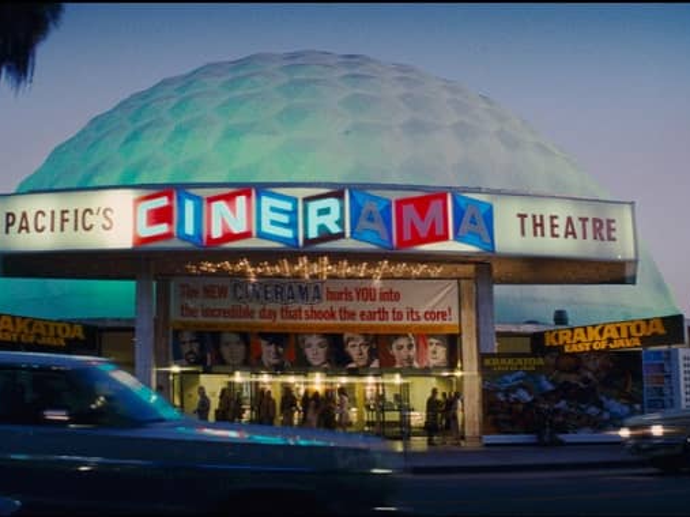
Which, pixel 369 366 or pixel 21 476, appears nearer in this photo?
pixel 21 476

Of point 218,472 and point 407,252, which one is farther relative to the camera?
point 407,252

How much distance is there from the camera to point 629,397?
3190 cm

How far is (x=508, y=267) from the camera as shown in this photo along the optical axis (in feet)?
89.2

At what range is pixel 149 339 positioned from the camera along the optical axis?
25.1 metres

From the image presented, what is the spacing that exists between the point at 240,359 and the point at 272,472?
66.4ft

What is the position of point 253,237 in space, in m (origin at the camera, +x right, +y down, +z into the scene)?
(-1.95, -0.45, 22.36)

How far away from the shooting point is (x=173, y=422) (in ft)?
26.5

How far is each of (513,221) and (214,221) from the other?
22.7 ft

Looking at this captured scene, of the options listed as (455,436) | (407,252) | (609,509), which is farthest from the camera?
(455,436)

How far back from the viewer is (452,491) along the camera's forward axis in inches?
555

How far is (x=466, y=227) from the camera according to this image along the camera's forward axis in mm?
23342

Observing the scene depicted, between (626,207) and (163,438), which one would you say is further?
(626,207)

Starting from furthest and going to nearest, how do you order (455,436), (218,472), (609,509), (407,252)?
(455,436)
(407,252)
(609,509)
(218,472)

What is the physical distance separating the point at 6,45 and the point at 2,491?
1811 cm

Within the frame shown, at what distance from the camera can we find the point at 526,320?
35.8 m

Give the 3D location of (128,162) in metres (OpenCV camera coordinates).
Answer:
(-6.82, -3.02, 32.84)

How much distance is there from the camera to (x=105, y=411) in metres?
7.82

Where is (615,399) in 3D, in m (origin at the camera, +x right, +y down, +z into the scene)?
(8.12, 4.22, 31.61)

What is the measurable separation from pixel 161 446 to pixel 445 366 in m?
20.9

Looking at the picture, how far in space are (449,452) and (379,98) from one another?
1373 cm

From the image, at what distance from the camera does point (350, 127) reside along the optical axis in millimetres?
32640

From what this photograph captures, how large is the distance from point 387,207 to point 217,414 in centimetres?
820
